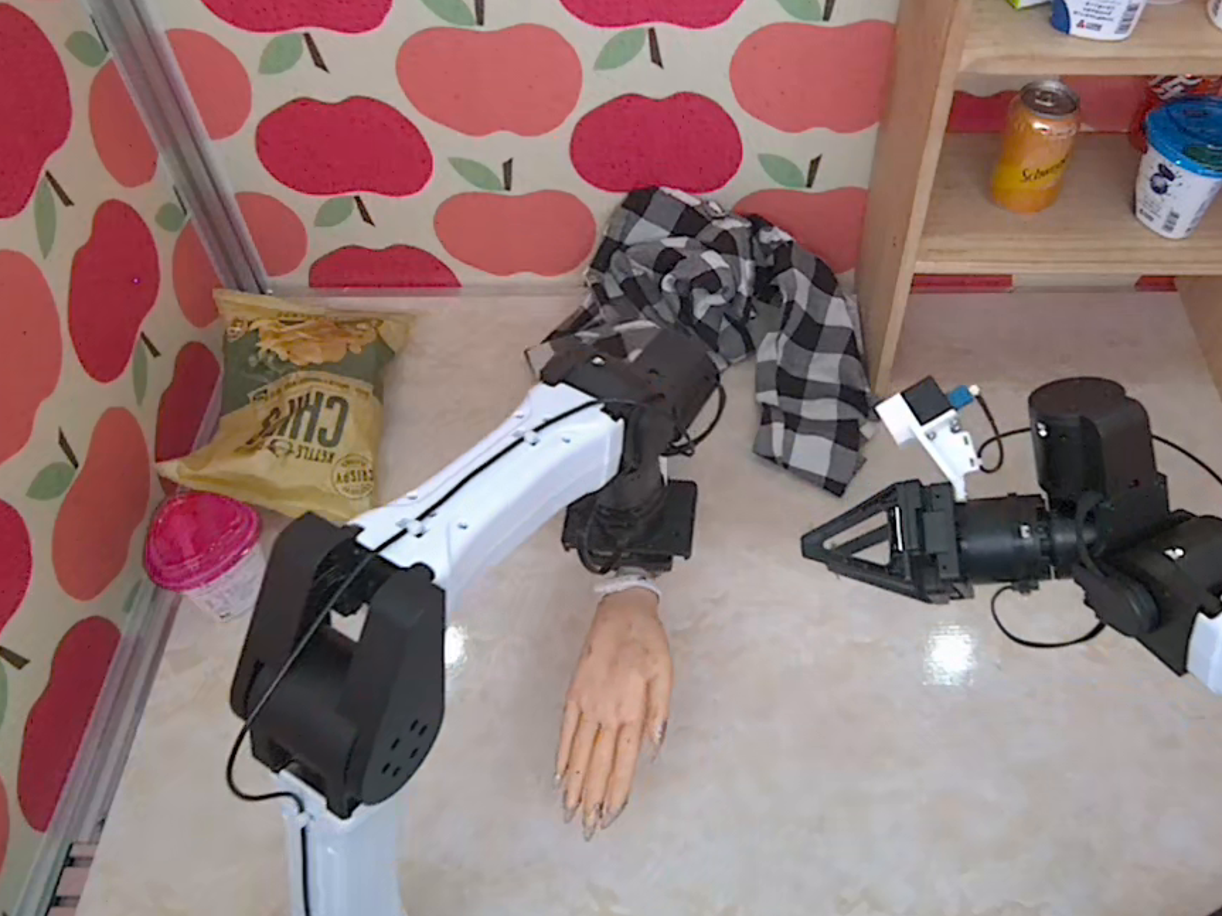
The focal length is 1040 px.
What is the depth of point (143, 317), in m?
1.047
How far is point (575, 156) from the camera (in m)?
1.130
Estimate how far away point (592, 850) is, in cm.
84.0
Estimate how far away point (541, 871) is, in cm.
83.1
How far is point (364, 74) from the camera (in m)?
1.050
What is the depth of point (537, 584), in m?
0.995
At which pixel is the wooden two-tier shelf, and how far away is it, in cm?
(1000, 143), 96.6 cm
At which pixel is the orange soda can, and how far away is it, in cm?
(1038, 136), 93.1 cm
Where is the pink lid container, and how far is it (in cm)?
(191, 537), 90.7 cm
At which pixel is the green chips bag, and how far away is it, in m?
(299, 424), 1.016 m
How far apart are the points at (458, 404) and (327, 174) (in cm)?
29.5
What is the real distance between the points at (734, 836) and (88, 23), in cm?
92.6
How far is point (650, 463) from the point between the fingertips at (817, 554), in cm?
13.7
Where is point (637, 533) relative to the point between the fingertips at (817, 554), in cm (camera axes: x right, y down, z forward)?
-12.9, -0.7, 6.0
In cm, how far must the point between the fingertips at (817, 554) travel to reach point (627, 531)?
14.7
